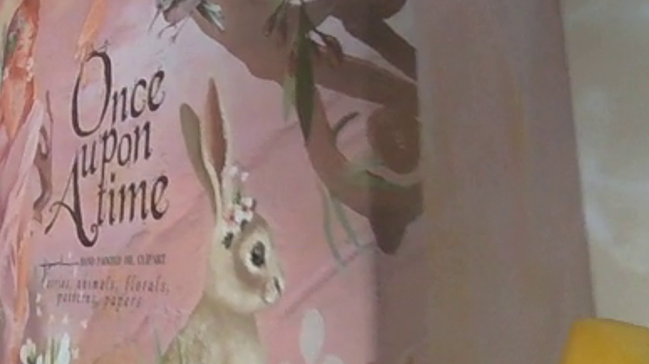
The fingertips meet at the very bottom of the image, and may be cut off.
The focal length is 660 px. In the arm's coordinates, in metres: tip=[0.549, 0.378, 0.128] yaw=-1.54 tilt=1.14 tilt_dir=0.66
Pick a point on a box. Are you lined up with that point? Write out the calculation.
Box: at (267, 239)
Where the gripper would land if it went straight down: (348, 354)
Offset right in the picture ≈ -0.018 m
Offset up in the picture ≈ 0.021 m
Picture right, in the arm's axes = (cos(yaw), sin(yaw)) = (cos(-1.54), sin(-1.54)) = (0.031, -1.000)
Picture up, in the arm's axes = (-sin(yaw), cos(yaw)) = (1.000, 0.031)
Move = offset right * picture right + offset up * picture up = -0.018 * (0.031, -1.000) + 0.021 * (1.000, 0.031) = (0.020, 0.019) m
Goal = tip + move = (0.549, 0.378) + (0.020, 0.019) = (0.569, 0.397) m
Distance to move = sqrt(0.020^2 + 0.019^2) = 0.028 m
Lined up (within 0.02 m)? 0.028 >= 0.02, so no
